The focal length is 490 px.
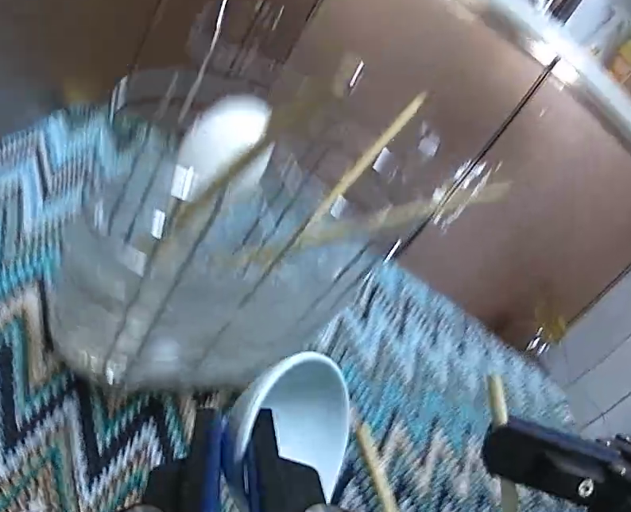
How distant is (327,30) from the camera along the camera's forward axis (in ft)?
3.04

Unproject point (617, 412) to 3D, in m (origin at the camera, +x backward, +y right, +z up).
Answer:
(-0.915, 0.704, -0.329)

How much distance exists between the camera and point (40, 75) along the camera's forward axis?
0.29 meters

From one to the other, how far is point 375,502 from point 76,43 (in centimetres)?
37.7

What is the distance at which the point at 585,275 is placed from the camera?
3.339 feet

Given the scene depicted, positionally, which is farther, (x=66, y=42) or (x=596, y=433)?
(x=596, y=433)

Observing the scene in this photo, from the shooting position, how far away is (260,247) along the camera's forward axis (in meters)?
0.18

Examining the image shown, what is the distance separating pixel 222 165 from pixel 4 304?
5.49 inches

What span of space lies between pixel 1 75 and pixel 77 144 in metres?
0.09

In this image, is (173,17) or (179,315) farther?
(173,17)

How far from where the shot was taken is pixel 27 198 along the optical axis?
27.0 cm

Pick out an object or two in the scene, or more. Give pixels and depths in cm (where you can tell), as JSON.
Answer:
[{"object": "white spoon", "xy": [226, 137], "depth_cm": 18.4}, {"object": "light blue ceramic spoon", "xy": [302, 419], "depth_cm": 12.8}, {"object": "clear glass holder", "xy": [210, 236]}]

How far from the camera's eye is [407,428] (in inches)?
12.48

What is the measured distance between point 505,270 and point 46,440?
105.3cm

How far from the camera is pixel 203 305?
0.626 ft

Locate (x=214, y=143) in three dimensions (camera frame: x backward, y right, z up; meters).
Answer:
(-0.182, -0.038, 0.044)

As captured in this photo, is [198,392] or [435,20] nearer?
[198,392]

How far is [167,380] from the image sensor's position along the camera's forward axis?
0.738ft
